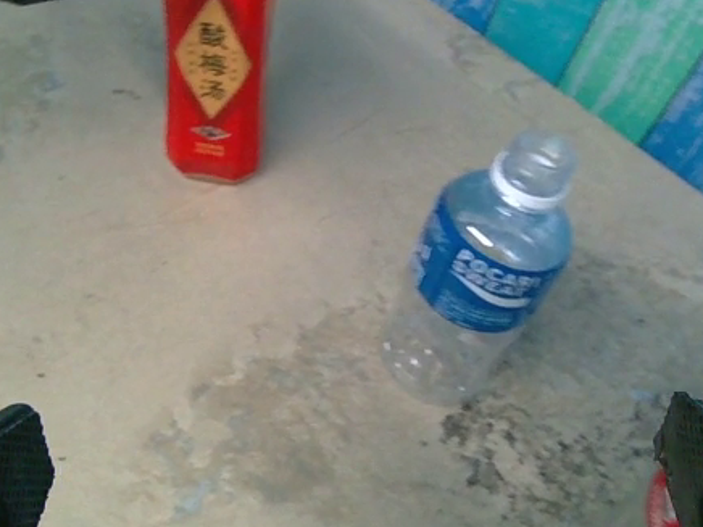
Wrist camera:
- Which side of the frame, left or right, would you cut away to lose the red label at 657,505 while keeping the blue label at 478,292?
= right
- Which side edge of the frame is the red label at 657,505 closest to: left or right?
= right
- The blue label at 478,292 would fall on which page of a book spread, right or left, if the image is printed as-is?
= right
